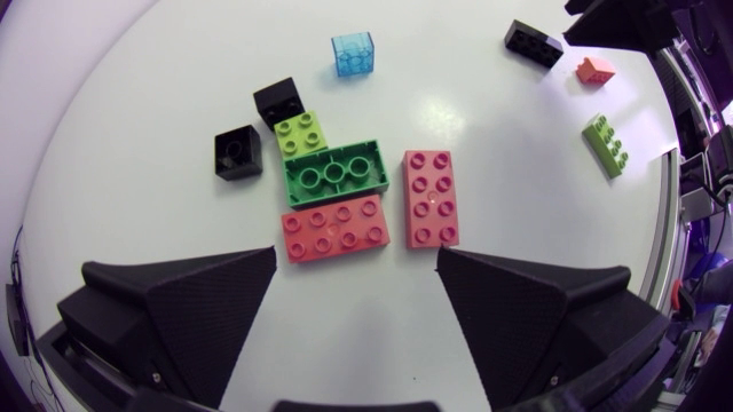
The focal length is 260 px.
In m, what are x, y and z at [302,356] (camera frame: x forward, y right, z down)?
(0.151, -0.036, 0.119)

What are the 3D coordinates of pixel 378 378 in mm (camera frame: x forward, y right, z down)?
(145, 17, 134)

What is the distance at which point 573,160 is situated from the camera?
18.0 cm

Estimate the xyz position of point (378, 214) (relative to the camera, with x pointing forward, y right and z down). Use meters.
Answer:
(0.156, 0.015, 0.017)

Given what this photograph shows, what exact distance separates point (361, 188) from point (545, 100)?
8.17 inches

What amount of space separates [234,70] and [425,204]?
21.3cm

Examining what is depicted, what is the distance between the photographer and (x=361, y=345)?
152 millimetres

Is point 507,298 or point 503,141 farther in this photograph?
point 503,141

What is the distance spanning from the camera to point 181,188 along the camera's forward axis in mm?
187

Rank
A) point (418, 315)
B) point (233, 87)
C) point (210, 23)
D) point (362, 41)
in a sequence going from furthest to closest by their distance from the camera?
point (210, 23) → point (233, 87) → point (362, 41) → point (418, 315)

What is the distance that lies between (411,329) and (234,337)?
0.406 ft

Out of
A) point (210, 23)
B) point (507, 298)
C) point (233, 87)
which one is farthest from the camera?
point (210, 23)

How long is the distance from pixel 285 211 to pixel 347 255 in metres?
0.053

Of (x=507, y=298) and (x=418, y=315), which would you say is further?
(x=418, y=315)

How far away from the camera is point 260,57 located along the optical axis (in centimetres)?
21.9

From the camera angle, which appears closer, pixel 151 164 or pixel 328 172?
pixel 328 172

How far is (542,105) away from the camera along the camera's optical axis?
195 mm

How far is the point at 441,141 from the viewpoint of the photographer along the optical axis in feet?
0.618

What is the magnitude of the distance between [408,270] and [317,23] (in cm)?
24.4

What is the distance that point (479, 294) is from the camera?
0.075 m

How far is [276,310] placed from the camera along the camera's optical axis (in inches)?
6.32

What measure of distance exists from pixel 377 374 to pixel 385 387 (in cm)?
1.3

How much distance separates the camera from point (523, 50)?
0.205 meters
